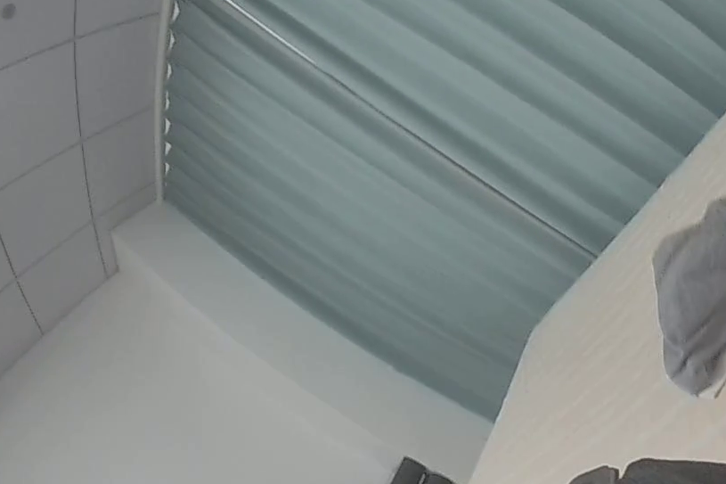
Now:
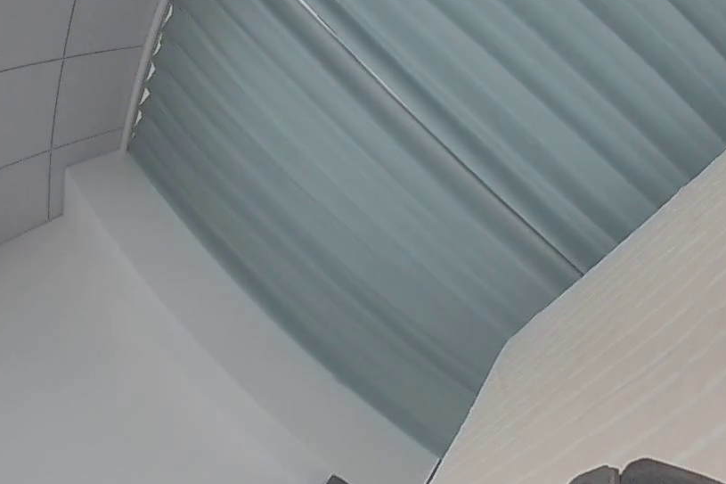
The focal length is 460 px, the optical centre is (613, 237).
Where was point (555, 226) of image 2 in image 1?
[563, 215]
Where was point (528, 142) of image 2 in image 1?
[523, 140]
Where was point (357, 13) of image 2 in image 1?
[338, 44]
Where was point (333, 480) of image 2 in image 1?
[405, 462]
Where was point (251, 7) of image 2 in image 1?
[242, 54]
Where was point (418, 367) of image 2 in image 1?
[465, 352]
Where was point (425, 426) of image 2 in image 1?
[485, 400]
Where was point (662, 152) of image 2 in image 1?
[653, 133]
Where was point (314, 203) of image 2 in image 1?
[342, 222]
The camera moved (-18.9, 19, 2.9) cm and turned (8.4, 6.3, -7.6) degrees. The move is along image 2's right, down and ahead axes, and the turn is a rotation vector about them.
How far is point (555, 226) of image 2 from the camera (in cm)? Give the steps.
In image 1: (563, 215)
Lens distortion: small
With the camera's turn undone = (563, 215) rotated by (-8.4, -6.3, 7.6) degrees = (510, 273)
Disparity in y = 273 - 226 = 47 px
Pixels from centre = 273 - 237 = 36 px
Depth = (focal length * move down - pixels from centre * move ahead) / disparity = (460 * 19 - 36 * 2.9) / 47 = (8740 - 104.4) / 47 = 8635.6 / 47 = 183.7 cm
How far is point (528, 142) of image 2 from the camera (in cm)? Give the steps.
In image 1: (523, 140)
Lens distortion: small
With the camera's turn undone = (523, 140) rotated by (-8.4, -6.3, 7.6) degrees = (481, 193)
Disparity in y = 193 - 142 = 51 px
Pixels from centre = 193 - 237 = -44 px
Depth = (focal length * move down - pixels from centre * move ahead) / disparity = (460 * 19 - (-44) * 2.9) / 51 = (8740 - (-127.6)) / 51 = 8867.6 / 51 = 173.9 cm
